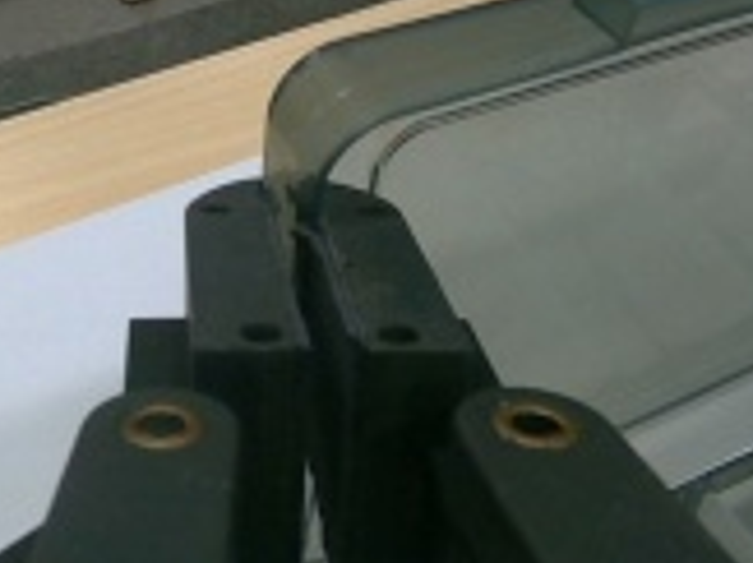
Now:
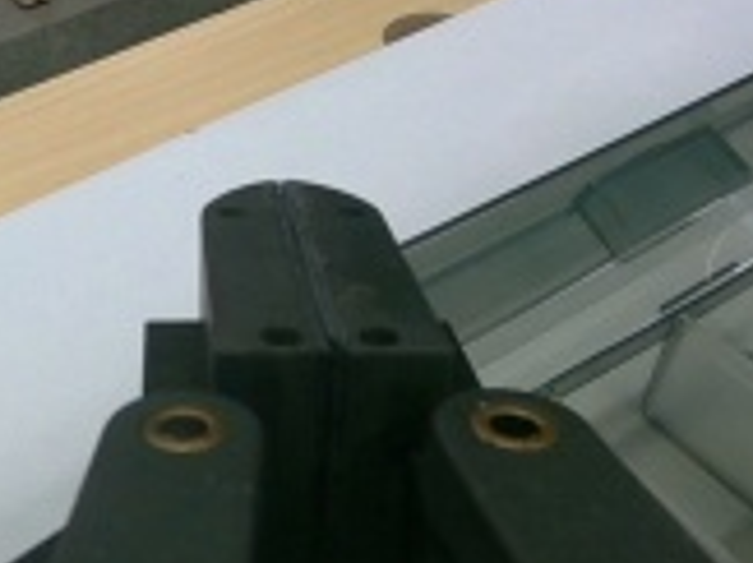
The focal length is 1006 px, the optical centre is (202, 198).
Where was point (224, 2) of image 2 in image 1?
[330, 10]
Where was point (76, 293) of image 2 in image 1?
[157, 306]
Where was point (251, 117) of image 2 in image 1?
hidden
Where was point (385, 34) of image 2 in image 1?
hidden
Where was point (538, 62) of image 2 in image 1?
hidden
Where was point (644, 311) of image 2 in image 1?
out of view
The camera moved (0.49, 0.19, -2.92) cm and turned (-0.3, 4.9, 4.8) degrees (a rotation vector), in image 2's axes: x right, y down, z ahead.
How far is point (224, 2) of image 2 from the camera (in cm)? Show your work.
Same point in image 1: (330, 10)
Lens distortion: small
With the camera's turn undone = (330, 10) rotated by (0.3, -4.9, -4.8) degrees = (227, -1)
Parallax in x = 227 - 224 = 3 px, too small to triangulate
Depth by eye: about 174.8 cm
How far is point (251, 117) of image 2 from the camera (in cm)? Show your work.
Same point in image 1: hidden, so can't triangulate
Depth by eye: about 40.1 cm
